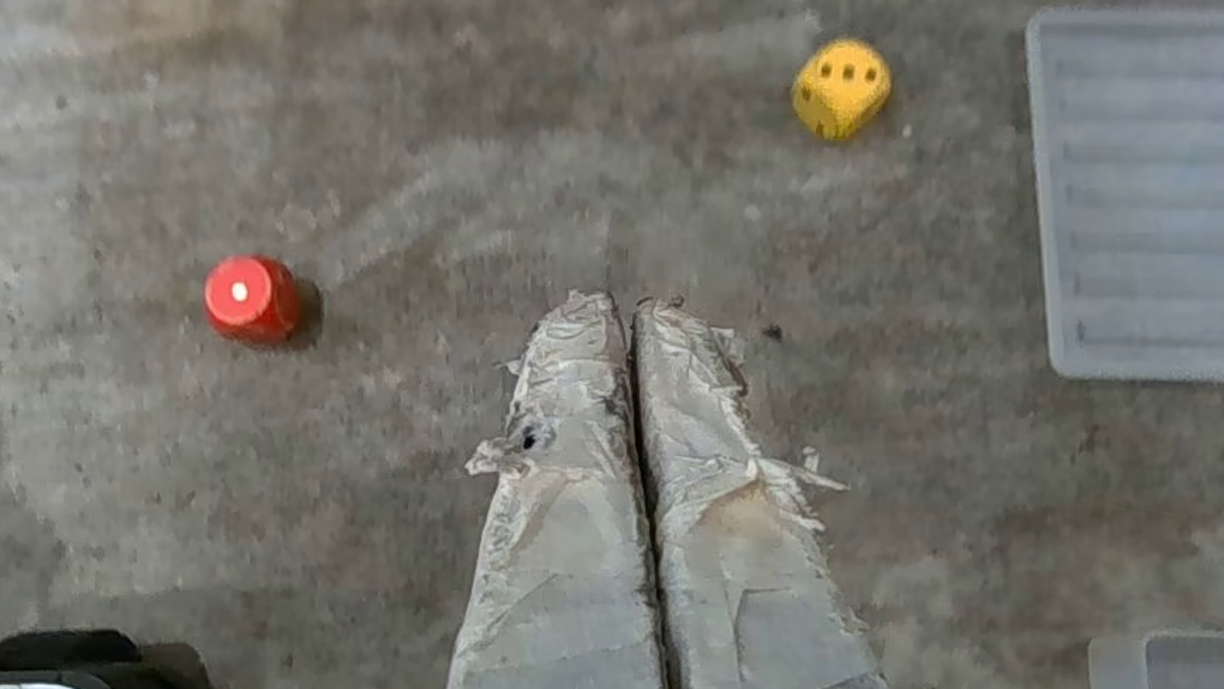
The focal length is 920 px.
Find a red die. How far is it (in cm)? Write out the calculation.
Location: (253, 300)
Edges: (204, 294), (304, 304)
Size in the image = sqrt((304 - 204)**2 + (304 - 294)**2) = 100 px
Real size ~ 6.7 cm
Depth = focal length * real size / size in the image = 920 * 6.7 / 100 = 61.6 cm
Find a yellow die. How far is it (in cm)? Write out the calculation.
Location: (843, 88)
Edges: (810, 57), (872, 119)
Size in the image = sqrt((872 - 810)**2 + (119 - 57)**2) = 88 px
Real size ~ 6.0 cm
Depth = focal length * real size / size in the image = 920 * 6.0 / 88 = 62.7 cm
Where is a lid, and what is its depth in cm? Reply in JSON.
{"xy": [1179, 194], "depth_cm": 64.3}
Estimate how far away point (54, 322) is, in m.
0.68
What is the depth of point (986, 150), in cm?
65.8
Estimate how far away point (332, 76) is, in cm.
70.4
